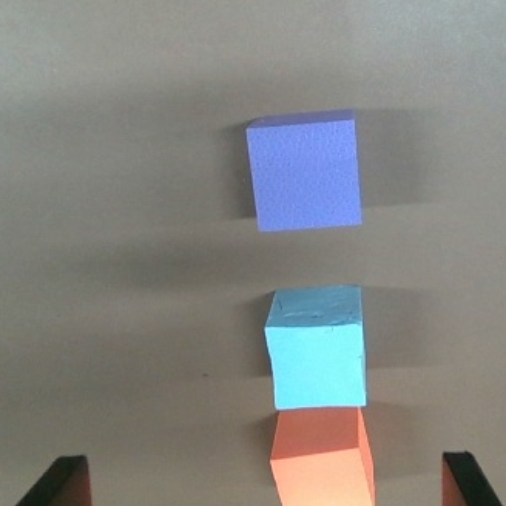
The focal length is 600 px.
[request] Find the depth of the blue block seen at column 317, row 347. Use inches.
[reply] 14.6 inches
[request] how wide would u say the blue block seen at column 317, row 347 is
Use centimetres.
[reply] 6.1 centimetres
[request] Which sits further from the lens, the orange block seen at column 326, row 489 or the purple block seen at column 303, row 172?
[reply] the orange block
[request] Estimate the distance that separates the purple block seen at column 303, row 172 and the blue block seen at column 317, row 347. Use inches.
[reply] 4.4 inches
